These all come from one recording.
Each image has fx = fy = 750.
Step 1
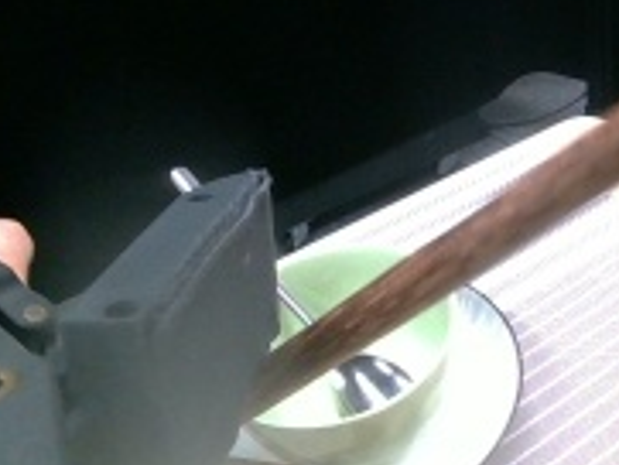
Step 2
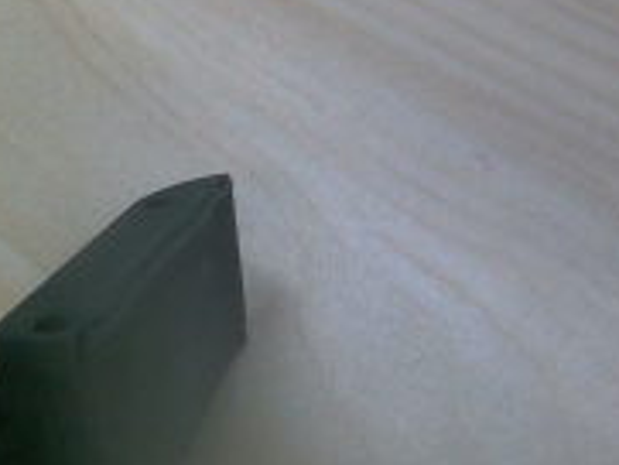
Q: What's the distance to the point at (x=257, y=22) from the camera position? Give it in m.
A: The depth is 0.13 m.
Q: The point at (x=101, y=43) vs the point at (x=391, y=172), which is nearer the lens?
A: The point at (x=391, y=172) is closer.
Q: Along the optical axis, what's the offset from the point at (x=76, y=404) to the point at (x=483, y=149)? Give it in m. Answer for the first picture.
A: Something like 1.73 m.
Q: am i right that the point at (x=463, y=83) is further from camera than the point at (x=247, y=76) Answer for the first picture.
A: Yes.
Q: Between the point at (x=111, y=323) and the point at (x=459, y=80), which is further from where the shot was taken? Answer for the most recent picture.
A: Probably the point at (x=459, y=80).
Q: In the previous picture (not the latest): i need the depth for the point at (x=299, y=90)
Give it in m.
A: 1.52 m from the camera.
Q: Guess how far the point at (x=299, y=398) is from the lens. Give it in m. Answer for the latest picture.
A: About 0.10 m.
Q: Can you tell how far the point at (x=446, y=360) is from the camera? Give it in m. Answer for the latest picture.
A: Somewhere near 0.10 m.
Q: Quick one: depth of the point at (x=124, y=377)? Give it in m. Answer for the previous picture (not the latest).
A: 0.07 m or so.
